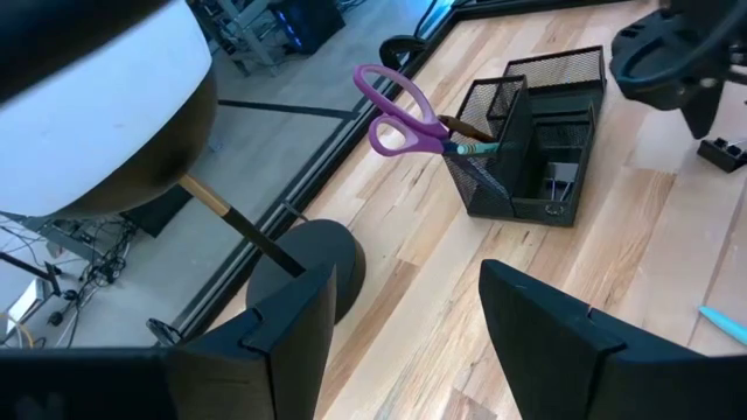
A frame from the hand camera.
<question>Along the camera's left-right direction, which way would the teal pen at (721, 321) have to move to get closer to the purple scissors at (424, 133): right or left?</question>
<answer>left</answer>
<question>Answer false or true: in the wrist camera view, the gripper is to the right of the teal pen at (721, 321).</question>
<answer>false</answer>
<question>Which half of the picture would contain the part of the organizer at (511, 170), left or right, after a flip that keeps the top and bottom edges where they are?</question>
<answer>left</answer>
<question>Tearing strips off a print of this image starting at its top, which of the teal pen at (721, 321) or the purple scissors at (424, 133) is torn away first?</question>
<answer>the purple scissors</answer>
